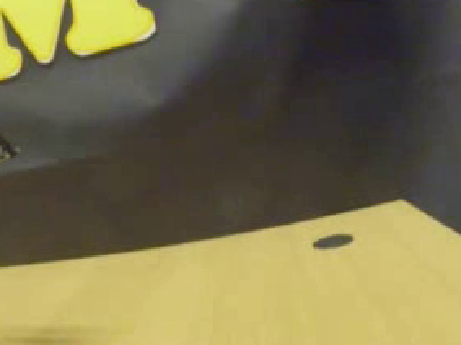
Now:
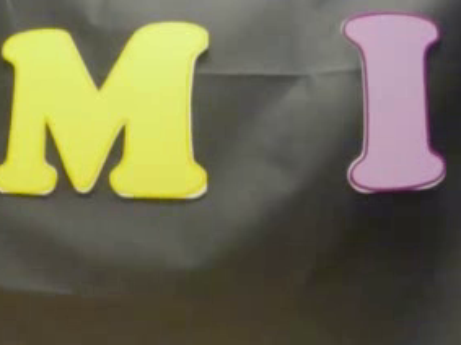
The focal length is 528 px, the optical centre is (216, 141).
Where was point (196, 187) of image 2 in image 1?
[146, 28]
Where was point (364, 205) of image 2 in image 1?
[314, 10]
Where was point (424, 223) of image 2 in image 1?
[385, 21]
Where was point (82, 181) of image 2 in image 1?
[43, 53]
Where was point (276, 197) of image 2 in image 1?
[222, 16]
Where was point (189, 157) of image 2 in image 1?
[133, 1]
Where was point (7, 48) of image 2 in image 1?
out of view
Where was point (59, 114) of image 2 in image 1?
[10, 0]
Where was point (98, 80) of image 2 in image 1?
out of view
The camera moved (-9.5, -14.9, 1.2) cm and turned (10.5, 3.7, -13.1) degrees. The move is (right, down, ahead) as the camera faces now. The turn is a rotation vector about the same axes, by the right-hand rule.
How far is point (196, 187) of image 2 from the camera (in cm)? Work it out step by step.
In image 1: (146, 28)
Lens distortion: too large to triangulate
Depth by eye ~ 77.8 cm
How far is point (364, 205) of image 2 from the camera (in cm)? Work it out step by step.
In image 1: (314, 10)
Lens distortion: too large to triangulate
Depth by eye ~ 74.3 cm
